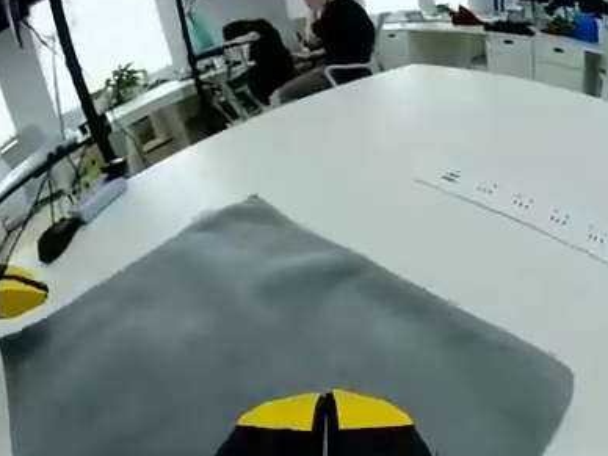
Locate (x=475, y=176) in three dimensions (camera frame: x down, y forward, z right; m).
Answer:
(-0.058, 0.321, 0.184)

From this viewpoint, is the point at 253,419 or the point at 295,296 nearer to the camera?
the point at 253,419

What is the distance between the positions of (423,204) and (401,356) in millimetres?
166

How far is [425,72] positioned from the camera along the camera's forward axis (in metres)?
0.777

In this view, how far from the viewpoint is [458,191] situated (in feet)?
0.999

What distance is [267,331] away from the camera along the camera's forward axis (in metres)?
0.216

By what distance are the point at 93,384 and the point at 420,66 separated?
103.3cm

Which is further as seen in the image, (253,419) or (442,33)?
(442,33)

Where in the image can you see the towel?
[251, 326]

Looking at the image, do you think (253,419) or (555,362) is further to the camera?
(555,362)

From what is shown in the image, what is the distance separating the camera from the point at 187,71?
2.360 metres

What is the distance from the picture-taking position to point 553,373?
0.136m

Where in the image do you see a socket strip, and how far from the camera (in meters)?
(533, 212), 0.254 meters

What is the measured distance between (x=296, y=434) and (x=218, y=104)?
2268 mm

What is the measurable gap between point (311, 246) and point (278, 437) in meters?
0.215

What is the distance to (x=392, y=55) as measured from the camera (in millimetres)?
2754

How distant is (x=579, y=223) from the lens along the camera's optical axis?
22.6 centimetres

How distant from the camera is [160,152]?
3004 mm

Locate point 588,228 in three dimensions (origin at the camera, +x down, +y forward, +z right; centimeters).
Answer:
(-0.4, 21.8, 25.5)
